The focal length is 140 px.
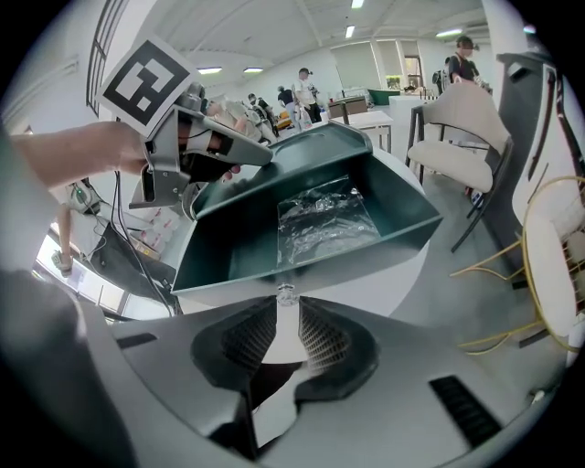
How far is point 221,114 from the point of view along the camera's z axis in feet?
4.088

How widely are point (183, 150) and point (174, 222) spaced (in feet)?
11.241

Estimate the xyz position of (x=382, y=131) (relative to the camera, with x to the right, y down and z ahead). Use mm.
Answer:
(699, -761, 794)

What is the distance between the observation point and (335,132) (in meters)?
0.173

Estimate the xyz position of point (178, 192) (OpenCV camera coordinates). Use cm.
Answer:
(-12.9, -4.5, 13.0)

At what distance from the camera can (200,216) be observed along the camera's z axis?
175 millimetres

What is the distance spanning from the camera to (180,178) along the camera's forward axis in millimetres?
121

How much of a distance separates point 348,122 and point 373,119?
215mm

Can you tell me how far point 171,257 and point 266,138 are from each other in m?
2.463

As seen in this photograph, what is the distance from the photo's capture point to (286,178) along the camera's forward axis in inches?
5.68

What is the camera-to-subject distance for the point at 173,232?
246.0 centimetres

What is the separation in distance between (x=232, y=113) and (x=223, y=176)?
181.2 cm

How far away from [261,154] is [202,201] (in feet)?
0.383

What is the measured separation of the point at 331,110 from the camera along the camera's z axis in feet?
7.418

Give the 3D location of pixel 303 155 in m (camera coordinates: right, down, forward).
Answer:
(0.017, -0.094, 0.158)

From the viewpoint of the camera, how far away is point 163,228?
7.466ft

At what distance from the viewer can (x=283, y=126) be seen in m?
4.932
